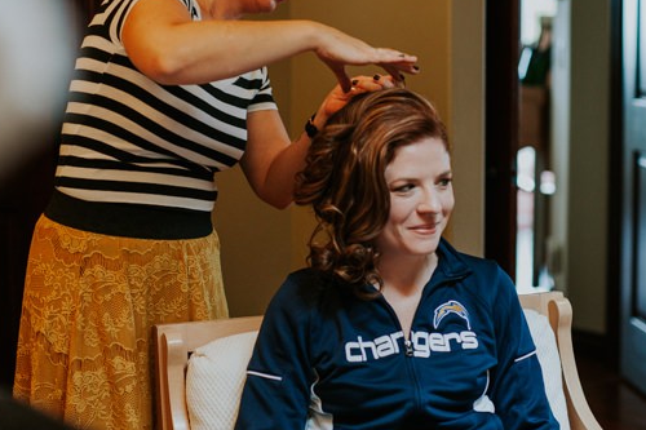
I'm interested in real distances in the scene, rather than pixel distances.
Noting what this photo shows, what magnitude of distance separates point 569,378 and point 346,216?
559 millimetres

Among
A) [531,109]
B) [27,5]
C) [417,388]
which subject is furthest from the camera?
[531,109]

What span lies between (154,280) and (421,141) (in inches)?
19.9

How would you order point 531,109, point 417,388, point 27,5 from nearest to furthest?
1. point 27,5
2. point 417,388
3. point 531,109

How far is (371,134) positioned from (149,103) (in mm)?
365

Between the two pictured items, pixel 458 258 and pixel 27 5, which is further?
pixel 458 258

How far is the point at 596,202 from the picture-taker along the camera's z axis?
4.51 m

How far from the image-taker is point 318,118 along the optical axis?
1768mm

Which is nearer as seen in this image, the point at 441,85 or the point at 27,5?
the point at 27,5

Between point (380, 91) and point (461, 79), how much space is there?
104 cm

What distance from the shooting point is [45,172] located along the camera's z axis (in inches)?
125

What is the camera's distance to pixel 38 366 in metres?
1.83

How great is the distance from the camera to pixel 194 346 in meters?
1.77

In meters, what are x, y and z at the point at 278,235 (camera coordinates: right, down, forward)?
(-0.14, 0.06, 3.43)

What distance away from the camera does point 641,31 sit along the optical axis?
3.96 metres

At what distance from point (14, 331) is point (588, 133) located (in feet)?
8.00

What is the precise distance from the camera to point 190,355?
6.11 feet

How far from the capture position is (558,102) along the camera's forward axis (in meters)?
4.89

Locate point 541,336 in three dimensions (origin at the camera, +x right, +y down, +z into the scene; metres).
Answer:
(0.38, 0.21, 1.91)

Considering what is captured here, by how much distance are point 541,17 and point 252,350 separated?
4.24 meters

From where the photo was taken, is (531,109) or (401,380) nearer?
(401,380)

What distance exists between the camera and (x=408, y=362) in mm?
1640

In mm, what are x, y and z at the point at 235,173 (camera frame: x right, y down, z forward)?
(-263, -125, 3344)
